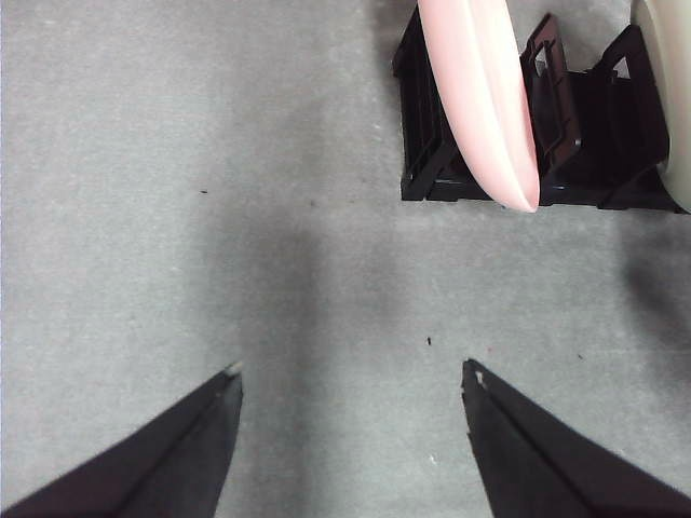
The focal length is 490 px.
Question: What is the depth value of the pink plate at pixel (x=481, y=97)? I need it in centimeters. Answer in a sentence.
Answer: The distance from the camera to the pink plate at pixel (x=481, y=97) is 23.4 centimeters.

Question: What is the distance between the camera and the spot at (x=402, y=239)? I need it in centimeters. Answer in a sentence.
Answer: The range from the camera to the spot at (x=402, y=239) is 34.8 centimeters.

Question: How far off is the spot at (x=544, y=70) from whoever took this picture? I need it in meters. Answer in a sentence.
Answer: From where the picture was taken, the spot at (x=544, y=70) is about 0.382 meters away.

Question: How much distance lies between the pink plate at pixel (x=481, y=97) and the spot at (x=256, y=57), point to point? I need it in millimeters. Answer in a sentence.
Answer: A straight line from the pink plate at pixel (x=481, y=97) to the spot at (x=256, y=57) would be 204 millimeters long.

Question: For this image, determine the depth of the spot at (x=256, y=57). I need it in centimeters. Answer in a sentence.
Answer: The distance from the camera to the spot at (x=256, y=57) is 36.9 centimeters.

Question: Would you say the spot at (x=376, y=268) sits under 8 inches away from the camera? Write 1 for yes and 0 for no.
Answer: 0

